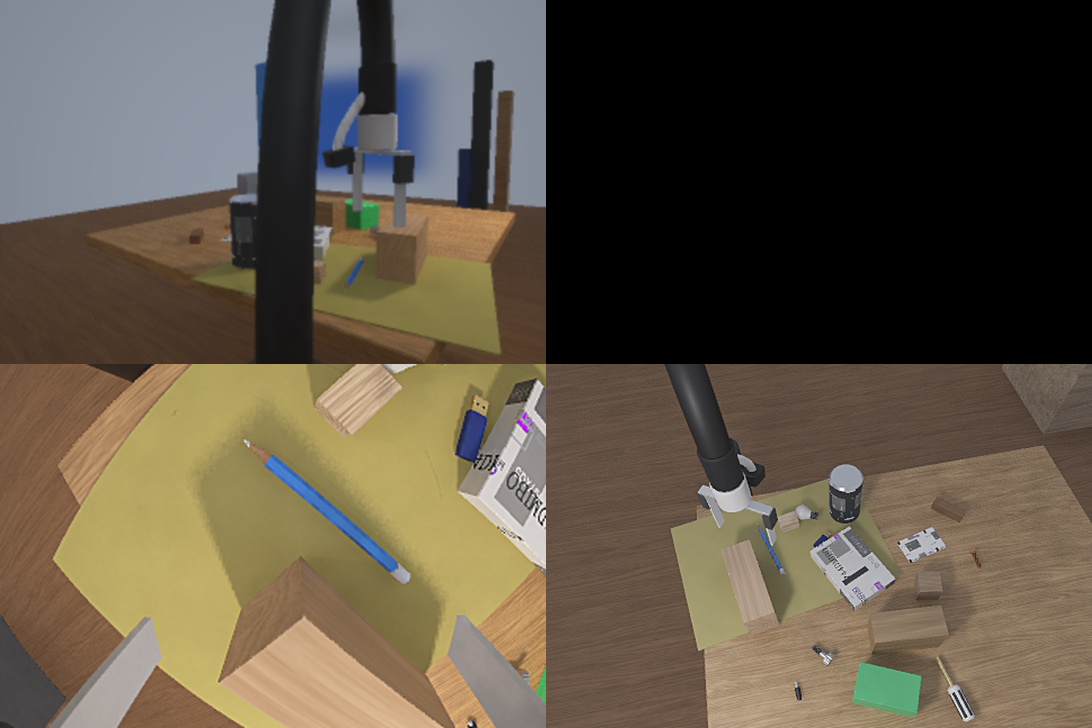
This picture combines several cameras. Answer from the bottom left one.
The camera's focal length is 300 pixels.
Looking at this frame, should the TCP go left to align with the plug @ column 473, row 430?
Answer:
no
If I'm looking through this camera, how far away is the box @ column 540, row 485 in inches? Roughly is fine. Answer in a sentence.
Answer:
The estimated depth of the box @ column 540, row 485 from the camera is 6 inches.
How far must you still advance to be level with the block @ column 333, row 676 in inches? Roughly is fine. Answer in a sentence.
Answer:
Only counting the approach direction, the block @ column 333, row 676 is forward of the fingertip plane by 1 inch.
